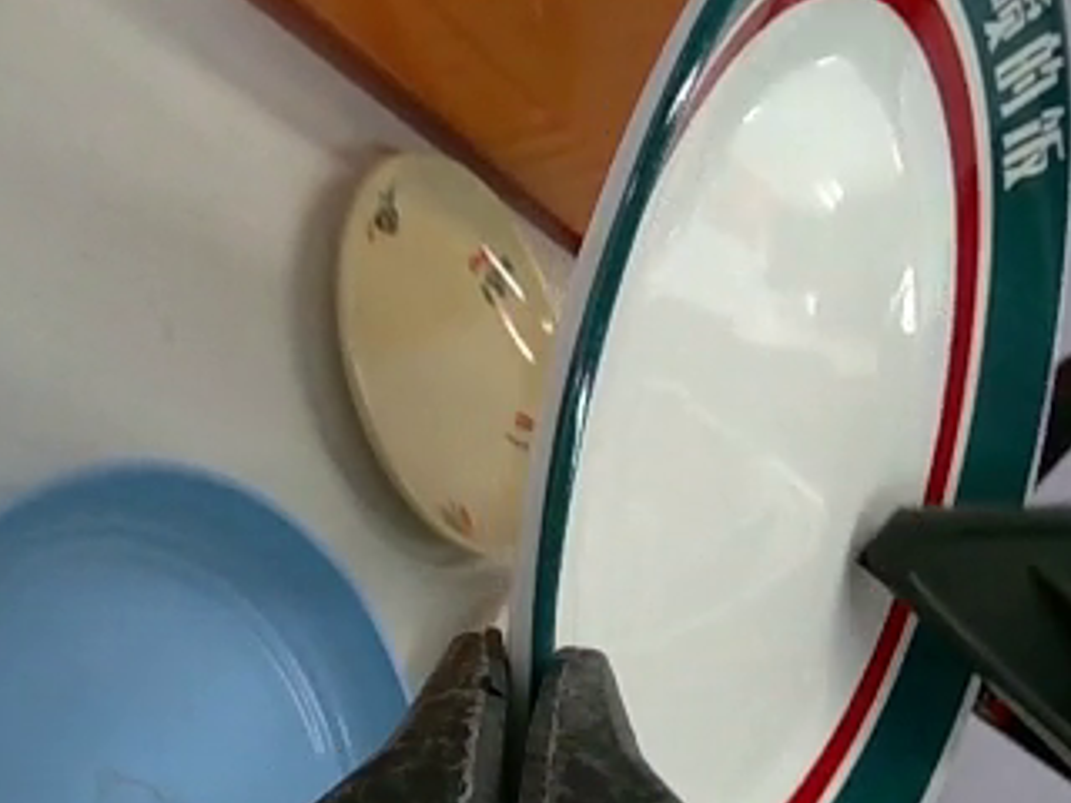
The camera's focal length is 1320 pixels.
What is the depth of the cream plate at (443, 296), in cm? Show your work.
Real size ≈ 14.5 cm
Edges: (446, 162), (446, 537)
Size in the image = 537 − 162 = 375 px
Depth = focal length × real size / size in the image = 1320 × 14.5 / 375 = 51.0 cm
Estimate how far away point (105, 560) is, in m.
0.330
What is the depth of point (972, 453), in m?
0.292
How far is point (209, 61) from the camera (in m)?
0.409
